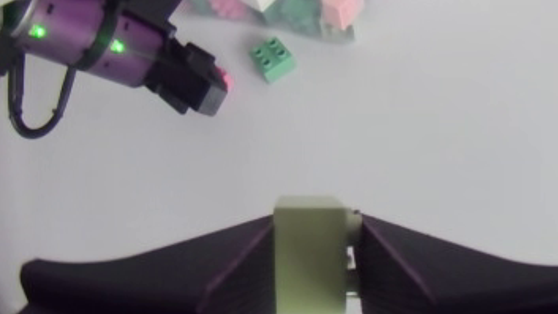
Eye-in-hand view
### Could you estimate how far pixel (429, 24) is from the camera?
approx. 31.1cm

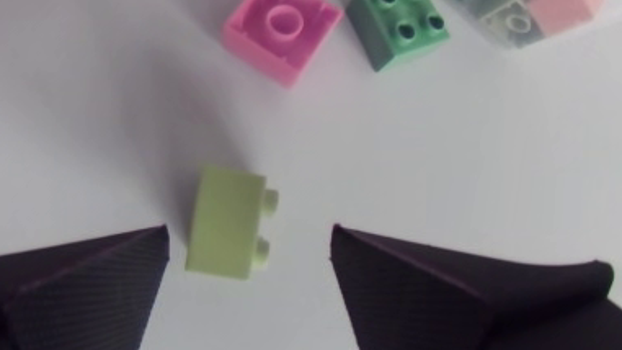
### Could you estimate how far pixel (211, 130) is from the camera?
approx. 13.4cm

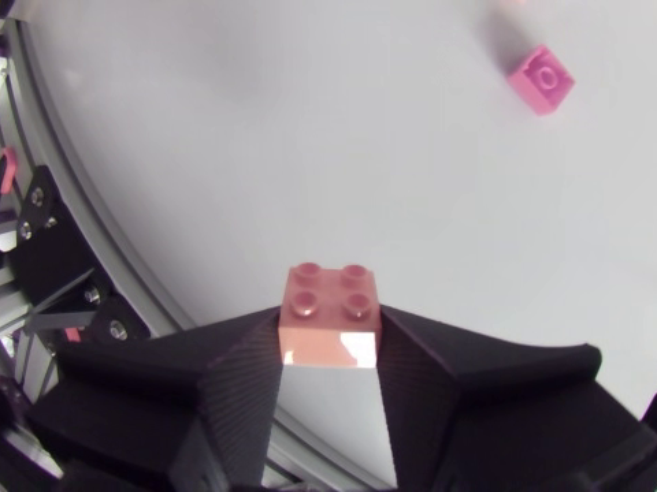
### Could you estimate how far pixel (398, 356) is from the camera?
approx. 7.2cm

